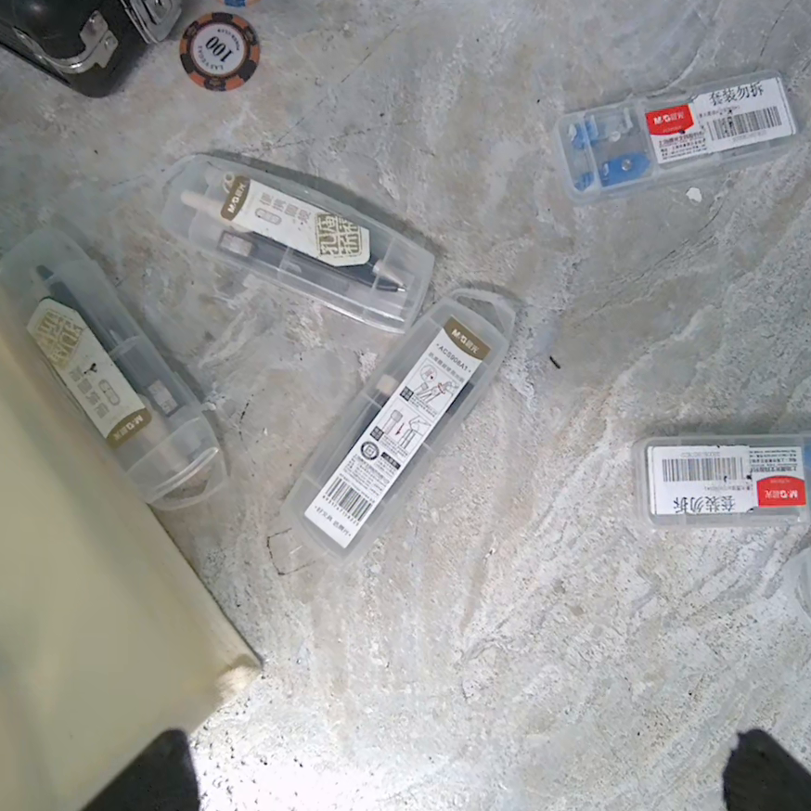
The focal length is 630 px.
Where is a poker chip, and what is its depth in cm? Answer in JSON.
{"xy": [220, 46], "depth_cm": 33.0}
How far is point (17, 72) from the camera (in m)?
0.322
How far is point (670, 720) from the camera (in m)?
0.306
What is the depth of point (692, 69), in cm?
35.5
